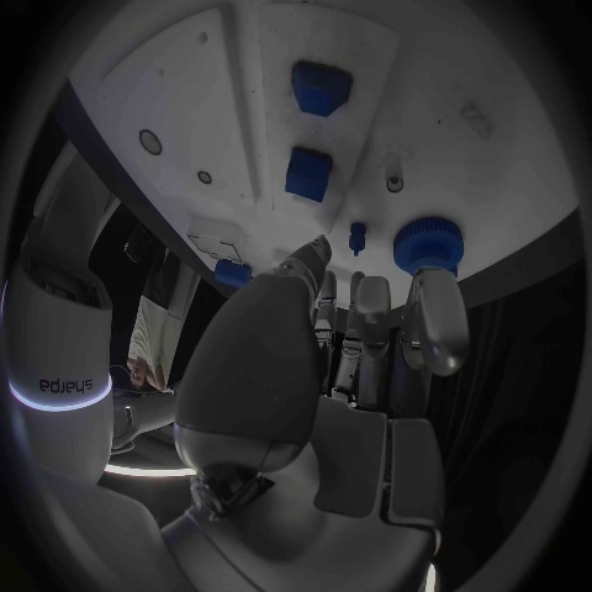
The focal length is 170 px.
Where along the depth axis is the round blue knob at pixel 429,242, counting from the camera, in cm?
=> 10.2
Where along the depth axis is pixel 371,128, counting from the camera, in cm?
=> 6.5
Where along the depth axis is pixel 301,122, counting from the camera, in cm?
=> 6.6
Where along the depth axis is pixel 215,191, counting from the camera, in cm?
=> 12.4
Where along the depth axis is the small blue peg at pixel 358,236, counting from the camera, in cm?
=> 12.9
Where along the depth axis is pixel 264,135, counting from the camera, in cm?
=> 8.3
